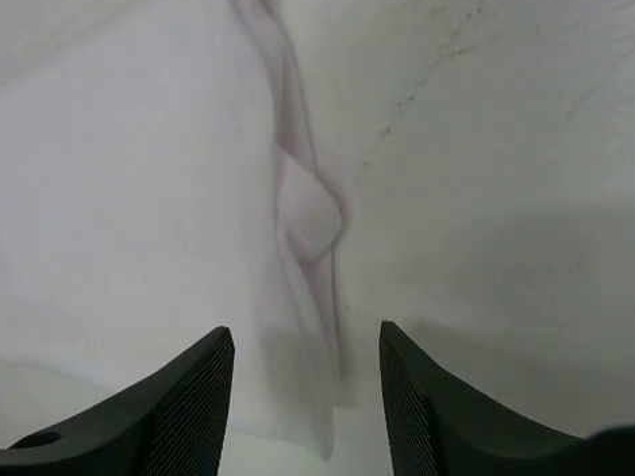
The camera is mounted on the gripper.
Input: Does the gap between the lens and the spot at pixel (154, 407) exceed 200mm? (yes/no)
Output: No.
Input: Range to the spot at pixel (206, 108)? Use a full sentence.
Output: The spot at pixel (206, 108) appears at a camera distance of 201mm.
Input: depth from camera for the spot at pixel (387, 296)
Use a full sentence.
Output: Seen from the camera, the spot at pixel (387, 296) lies at a depth of 165mm.
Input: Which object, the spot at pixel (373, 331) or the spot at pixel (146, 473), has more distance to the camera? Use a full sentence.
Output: Seen from the camera, of the spot at pixel (373, 331) and the spot at pixel (146, 473) the further one is the spot at pixel (373, 331).
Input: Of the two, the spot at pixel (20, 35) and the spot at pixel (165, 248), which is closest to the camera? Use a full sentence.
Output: Between the spot at pixel (20, 35) and the spot at pixel (165, 248), the one closer to the camera is the spot at pixel (165, 248).
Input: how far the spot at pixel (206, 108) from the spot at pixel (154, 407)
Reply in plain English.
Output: Straight-line distance, the spot at pixel (206, 108) to the spot at pixel (154, 407): 137mm.
